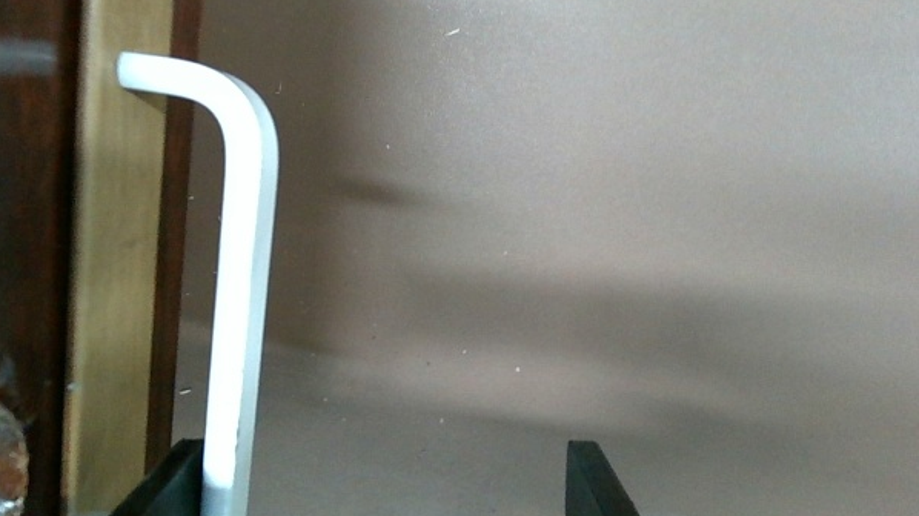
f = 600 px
For alignment with the handle, the direction of travel is left.
In the end effector frame, the vertical misalignment between the approach axis and the handle is 0.09 m up.
